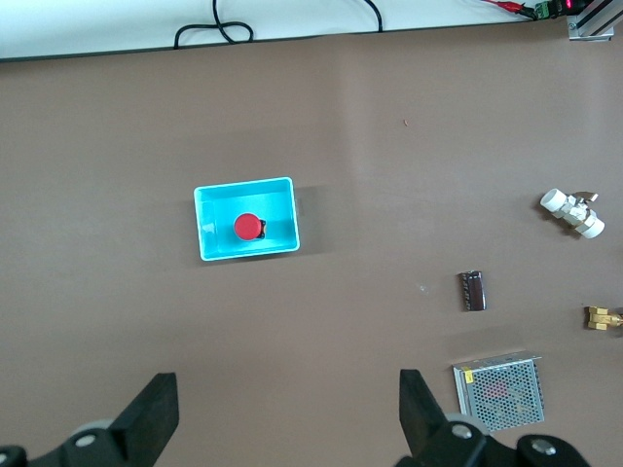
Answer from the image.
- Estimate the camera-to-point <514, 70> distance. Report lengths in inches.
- 24.8 inches, roughly.
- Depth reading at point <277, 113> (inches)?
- The camera is 24.5 inches from point <277, 113>.
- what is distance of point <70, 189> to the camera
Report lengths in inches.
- It's roughly 24.2 inches from the lens.
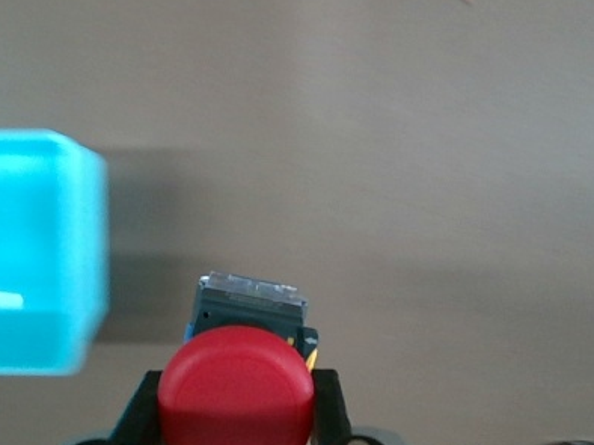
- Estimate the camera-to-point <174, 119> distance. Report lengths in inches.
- 12.6 inches, roughly.
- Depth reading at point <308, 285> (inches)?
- The camera is 13.2 inches from point <308, 285>.
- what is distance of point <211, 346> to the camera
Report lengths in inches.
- It's roughly 5.5 inches from the lens.
